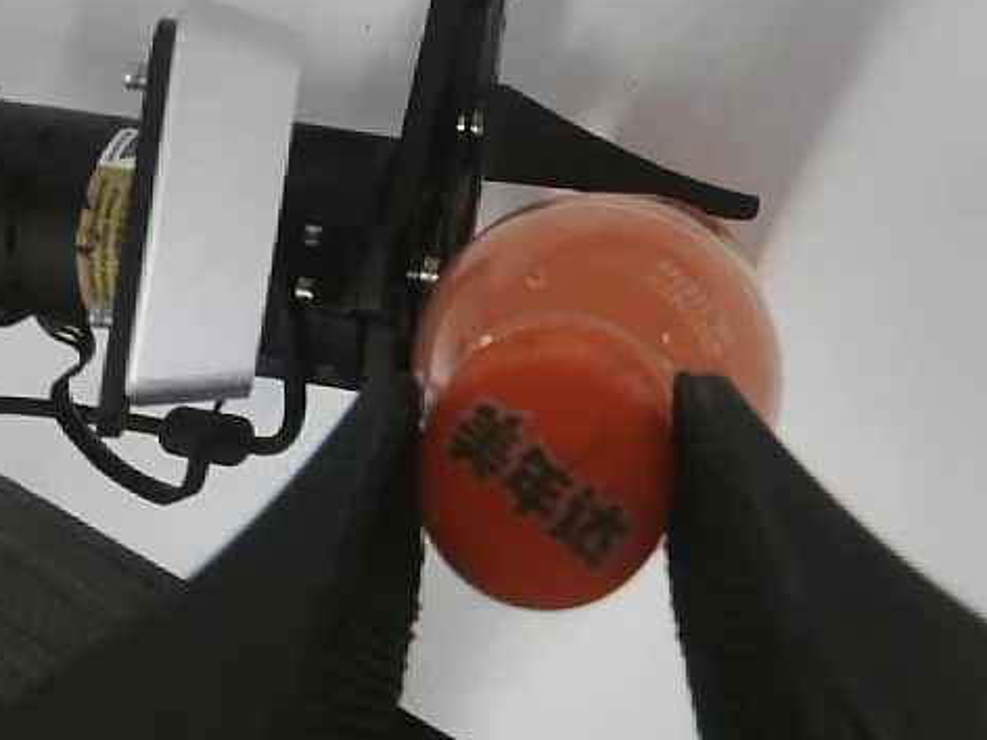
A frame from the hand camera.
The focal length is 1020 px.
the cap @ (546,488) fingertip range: 0.013m
